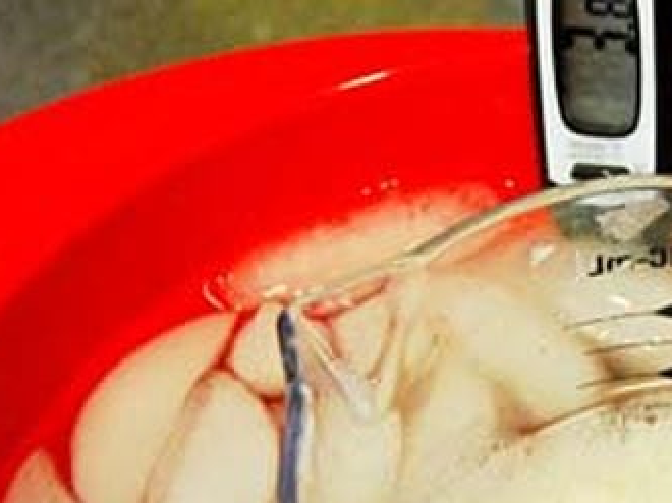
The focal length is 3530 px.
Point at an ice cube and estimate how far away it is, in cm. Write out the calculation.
Position in the image: (351, 243)
Edges: (222, 292), (491, 192)
Size in pixels = sqrt((491 - 222)^2 + (292 - 192)^2) = 287 px
Real size ≈ 4.8 cm
Distance from the camera = focal length * real size / size in pixels = 3530 * 4.8 / 287 = 59.0 cm
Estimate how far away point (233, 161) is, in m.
0.573
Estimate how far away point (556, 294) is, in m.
0.552
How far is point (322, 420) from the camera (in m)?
0.518
